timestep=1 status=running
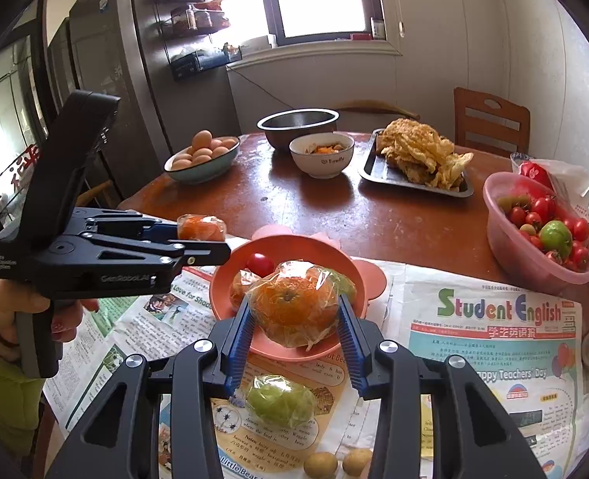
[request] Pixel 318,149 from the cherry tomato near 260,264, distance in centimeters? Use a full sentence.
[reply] The distance of pixel 318,149 from the cherry tomato near 260,264 is about 27.6 cm.
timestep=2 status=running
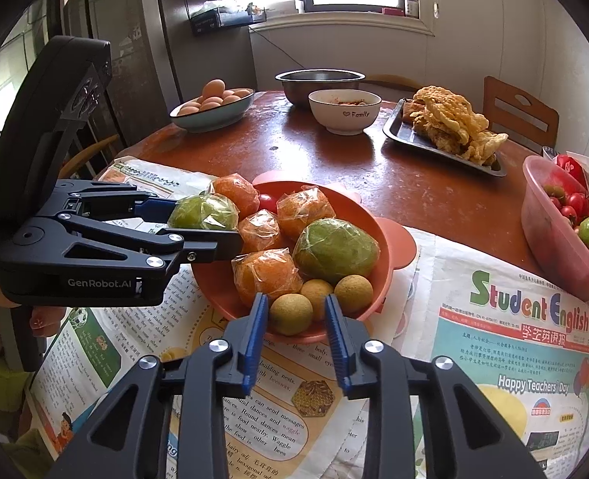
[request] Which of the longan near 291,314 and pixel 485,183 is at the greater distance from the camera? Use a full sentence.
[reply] Given the longan near 291,314 and pixel 485,183, the farther one from the lens is pixel 485,183.
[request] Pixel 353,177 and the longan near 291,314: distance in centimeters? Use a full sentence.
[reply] Measured point to point, pixel 353,177 and the longan near 291,314 are 19.2 cm apart.
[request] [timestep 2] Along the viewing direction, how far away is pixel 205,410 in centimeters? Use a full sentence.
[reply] Along the camera's viewing axis, pixel 205,410 is 4.6 cm out.
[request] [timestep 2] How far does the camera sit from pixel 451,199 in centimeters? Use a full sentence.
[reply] The z-distance from the camera to pixel 451,199 is 22.6 cm.
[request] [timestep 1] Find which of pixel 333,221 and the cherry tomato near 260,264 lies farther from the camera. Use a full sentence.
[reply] From the camera's viewpoint, the farther of pixel 333,221 and the cherry tomato near 260,264 is pixel 333,221.
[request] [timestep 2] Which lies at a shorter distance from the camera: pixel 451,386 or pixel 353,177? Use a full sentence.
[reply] Looking at pixel 451,386 and pixel 353,177, what sits nearer the lens is pixel 451,386.
